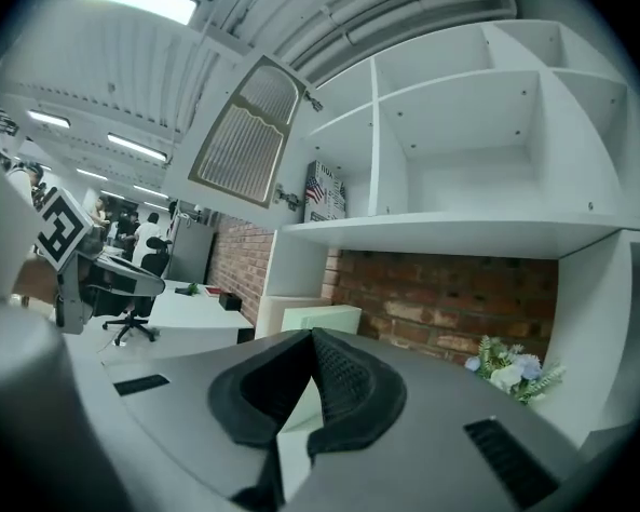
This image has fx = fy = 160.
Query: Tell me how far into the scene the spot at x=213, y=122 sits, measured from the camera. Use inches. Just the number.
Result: 11.0
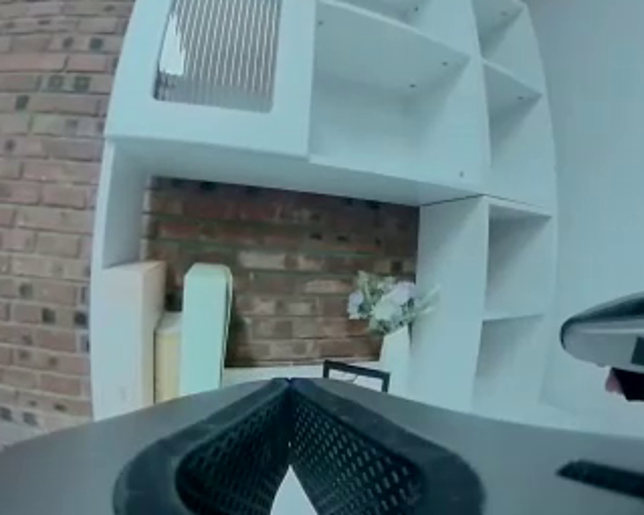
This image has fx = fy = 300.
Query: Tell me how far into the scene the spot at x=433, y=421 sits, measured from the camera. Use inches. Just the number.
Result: 3.4
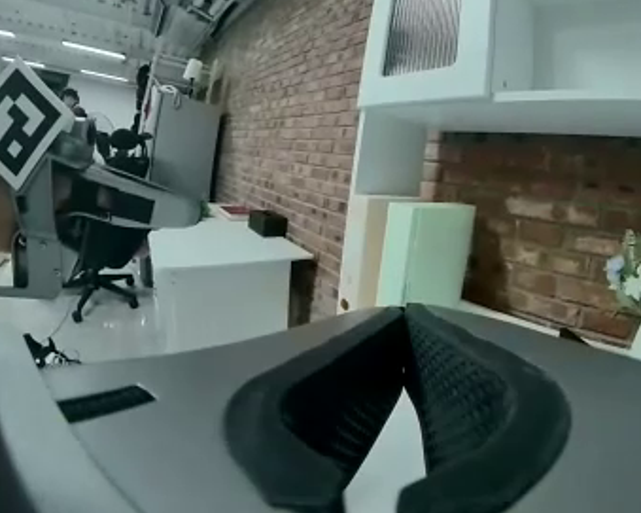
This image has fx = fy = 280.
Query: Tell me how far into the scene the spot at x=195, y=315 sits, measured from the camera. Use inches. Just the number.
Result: 42.6
